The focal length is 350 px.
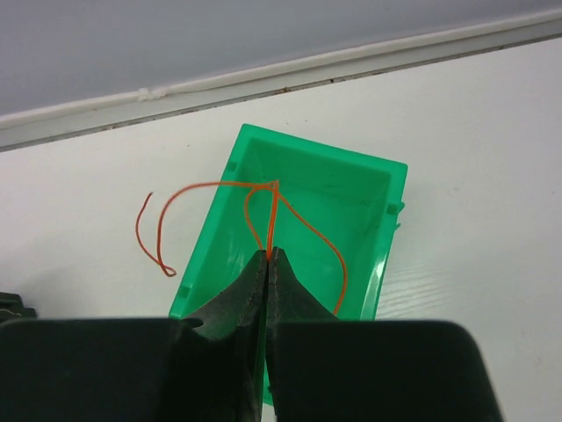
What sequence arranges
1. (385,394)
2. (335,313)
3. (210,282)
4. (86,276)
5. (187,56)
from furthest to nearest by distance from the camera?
1. (187,56)
2. (86,276)
3. (335,313)
4. (210,282)
5. (385,394)

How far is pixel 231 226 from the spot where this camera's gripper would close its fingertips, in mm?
108

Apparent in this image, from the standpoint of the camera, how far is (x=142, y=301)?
0.292m

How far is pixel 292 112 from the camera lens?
338mm

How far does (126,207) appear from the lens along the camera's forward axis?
1.048 ft

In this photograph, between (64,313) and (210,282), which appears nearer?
(210,282)

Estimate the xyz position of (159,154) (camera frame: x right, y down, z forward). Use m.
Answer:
(-0.119, -0.057, 0.334)

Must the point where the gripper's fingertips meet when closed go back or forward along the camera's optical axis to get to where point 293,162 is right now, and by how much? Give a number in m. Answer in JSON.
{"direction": "forward", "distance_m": 0.108}

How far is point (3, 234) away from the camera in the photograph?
31.9cm

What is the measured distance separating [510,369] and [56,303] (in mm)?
372

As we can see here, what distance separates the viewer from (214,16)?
301 millimetres

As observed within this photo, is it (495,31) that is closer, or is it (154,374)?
(154,374)

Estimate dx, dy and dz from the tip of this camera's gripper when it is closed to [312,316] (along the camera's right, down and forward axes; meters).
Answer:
(0.012, 0.004, -0.070)

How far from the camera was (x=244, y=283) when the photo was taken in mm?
104

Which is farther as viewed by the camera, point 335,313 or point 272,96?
point 272,96

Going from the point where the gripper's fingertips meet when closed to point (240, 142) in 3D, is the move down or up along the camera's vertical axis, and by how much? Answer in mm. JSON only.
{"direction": "up", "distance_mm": 69}

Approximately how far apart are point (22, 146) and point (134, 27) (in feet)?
0.576

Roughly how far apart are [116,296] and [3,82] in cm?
23.3

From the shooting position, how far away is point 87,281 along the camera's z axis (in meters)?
0.300

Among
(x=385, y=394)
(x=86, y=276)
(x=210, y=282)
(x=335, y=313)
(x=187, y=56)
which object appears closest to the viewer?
(x=385, y=394)

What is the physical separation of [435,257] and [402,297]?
0.044m

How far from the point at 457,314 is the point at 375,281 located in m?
0.110

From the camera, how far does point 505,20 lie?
36.0 centimetres

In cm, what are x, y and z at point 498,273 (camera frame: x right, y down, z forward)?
(17.7, 4.9, 28.2)

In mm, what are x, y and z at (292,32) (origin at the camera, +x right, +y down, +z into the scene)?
(10, -176, 335)

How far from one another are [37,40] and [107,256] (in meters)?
0.192

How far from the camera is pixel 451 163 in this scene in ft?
1.025
